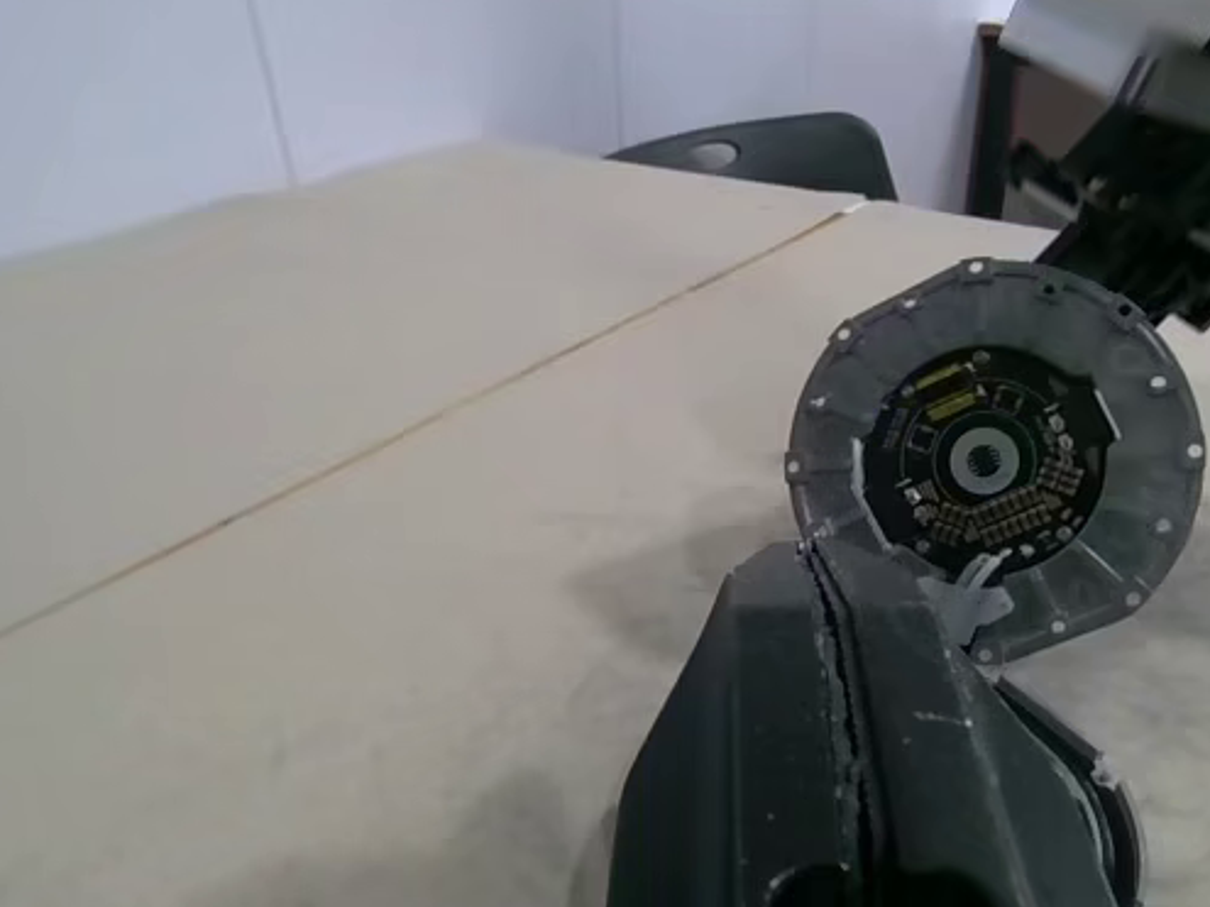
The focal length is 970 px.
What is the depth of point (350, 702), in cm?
24.2
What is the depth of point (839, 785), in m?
0.060
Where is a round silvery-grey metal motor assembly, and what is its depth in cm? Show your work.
Pixel: (996, 426)
Edges: (842, 325), (1169, 566)
Size in pixels = √((1169 - 842)² + (566 - 325)²) = 406 px
Actual size ≈ 8.2 cm
Depth = focal length · actual size / size in pixels = 970 · 8.2 / 406 = 19.6 cm
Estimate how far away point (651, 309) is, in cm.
49.1
